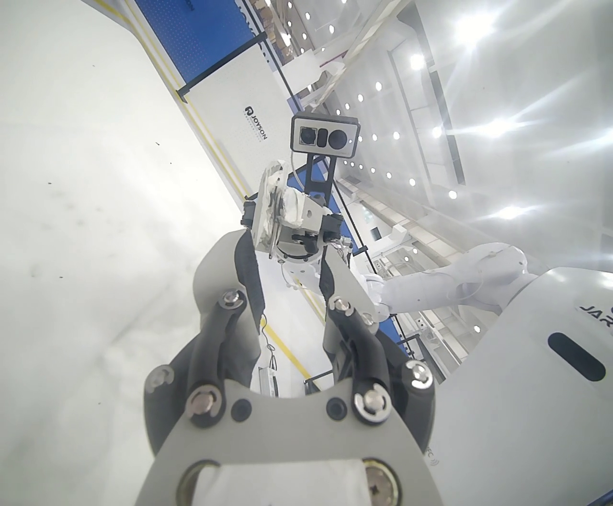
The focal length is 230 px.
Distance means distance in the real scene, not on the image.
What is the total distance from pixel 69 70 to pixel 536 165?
16.389ft

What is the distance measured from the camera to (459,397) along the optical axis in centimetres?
32.9

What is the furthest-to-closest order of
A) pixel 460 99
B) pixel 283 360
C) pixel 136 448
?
pixel 460 99
pixel 283 360
pixel 136 448

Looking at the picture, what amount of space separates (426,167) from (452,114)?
1283 millimetres

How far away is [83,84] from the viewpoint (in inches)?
10.93

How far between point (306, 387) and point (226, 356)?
92.17 inches

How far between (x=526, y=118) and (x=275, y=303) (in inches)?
171.87

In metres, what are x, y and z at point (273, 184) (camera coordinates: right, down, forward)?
(-0.014, -0.040, 0.135)

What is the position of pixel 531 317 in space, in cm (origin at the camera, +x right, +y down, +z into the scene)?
(33.6, 9.4, 30.7)

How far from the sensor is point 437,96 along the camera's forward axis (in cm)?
407.7

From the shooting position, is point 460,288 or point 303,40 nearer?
point 460,288

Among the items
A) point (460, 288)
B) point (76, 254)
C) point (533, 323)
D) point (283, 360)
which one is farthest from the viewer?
point (283, 360)

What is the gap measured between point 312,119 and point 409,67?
574.2cm

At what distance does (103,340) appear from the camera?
0.591ft

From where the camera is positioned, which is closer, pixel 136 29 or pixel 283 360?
pixel 283 360

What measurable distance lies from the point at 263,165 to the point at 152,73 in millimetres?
2545

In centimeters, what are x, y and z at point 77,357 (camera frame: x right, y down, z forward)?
(-16.3, 7.7, 15.8)

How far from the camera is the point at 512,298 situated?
0.40 metres

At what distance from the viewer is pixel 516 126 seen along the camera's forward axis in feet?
10.44

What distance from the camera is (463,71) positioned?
3459 millimetres

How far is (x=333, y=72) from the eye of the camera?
17.583ft

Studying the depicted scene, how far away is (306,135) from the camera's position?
227 millimetres

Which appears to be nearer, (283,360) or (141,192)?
(141,192)
